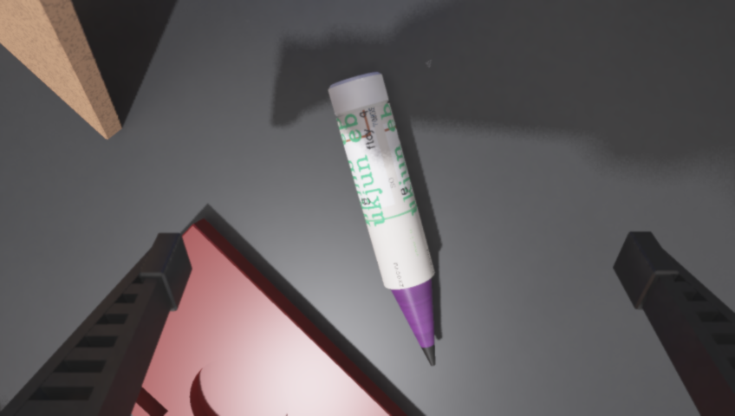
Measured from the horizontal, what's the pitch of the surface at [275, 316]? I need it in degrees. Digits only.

0

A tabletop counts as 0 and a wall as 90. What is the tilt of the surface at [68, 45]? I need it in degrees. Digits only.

90

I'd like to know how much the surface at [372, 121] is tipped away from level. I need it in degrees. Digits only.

19

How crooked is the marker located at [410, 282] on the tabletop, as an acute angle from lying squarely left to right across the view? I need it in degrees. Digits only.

74

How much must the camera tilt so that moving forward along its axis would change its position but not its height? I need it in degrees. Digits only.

76

